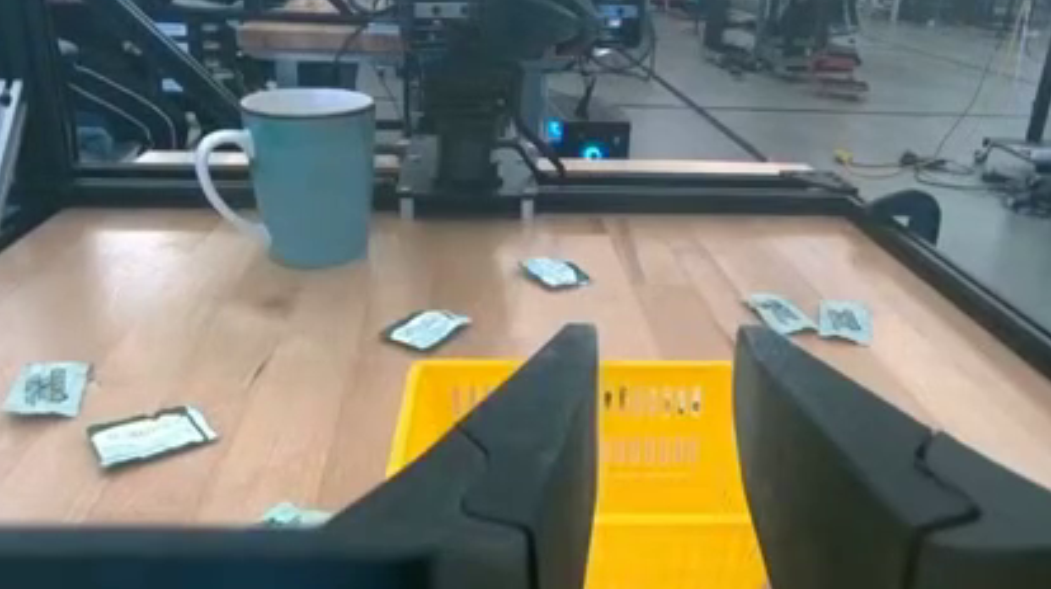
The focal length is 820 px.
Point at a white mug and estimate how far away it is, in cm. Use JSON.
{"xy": [305, 173], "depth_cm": 58.5}
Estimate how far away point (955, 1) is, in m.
4.666
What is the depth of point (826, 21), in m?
4.874
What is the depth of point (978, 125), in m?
4.386
